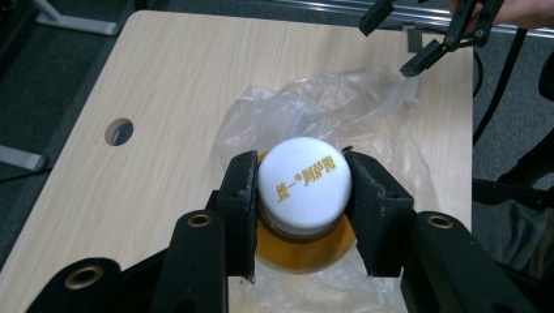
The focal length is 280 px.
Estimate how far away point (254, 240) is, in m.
0.081
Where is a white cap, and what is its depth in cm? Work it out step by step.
Position in the image: (305, 180)
Edge pixels: (305, 137), (305, 236)
Size in the image = 236 - 137 = 99 px
True size ≈ 3.3 cm
Depth = focal length × true size / size in the image = 280 × 3.3 / 99 = 9.3 cm
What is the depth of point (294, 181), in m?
0.091
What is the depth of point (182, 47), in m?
0.494
